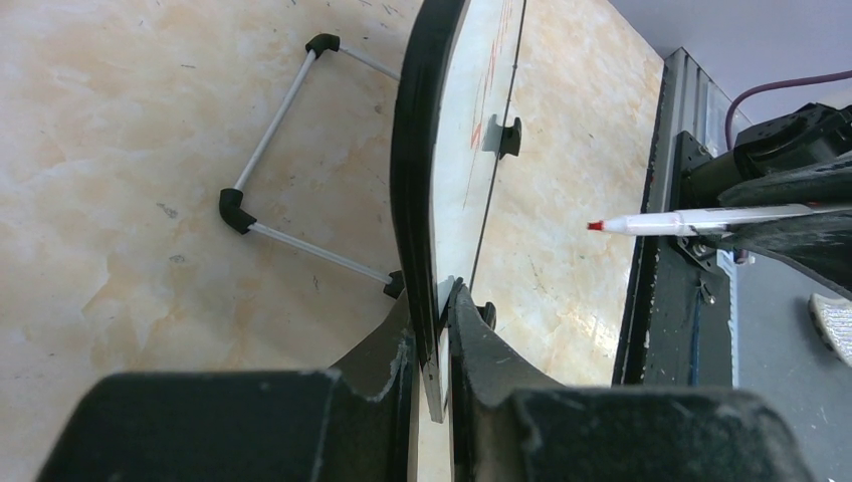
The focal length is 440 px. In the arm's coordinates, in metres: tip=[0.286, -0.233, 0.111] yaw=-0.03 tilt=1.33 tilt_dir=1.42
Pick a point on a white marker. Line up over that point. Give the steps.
White marker: pixel (693, 219)
Where the gripper would land: (346, 349)
Offset right in the image: about 0.087 m
Offset up in the image: about 0.030 m
Image right, in the arm's axes = (cos(yaw), sin(yaw)) = (cos(-0.03), sin(-0.03)) = (1.000, -0.030)
Image up, in the arm's axes = (-sin(yaw), cos(yaw)) = (0.030, 1.000)
Move = offset right * image right + offset up * image up = 0.087 * (1.000, -0.030) + 0.030 * (0.030, 1.000) = (0.088, 0.027) m
Target = tip + move = (0.286, -0.233) + (0.088, 0.027) = (0.374, -0.206) m
Distance to move = sqrt(0.088^2 + 0.027^2) = 0.092 m
Lined up before the move (within 0.02 m)? 0.092 >= 0.02, so no
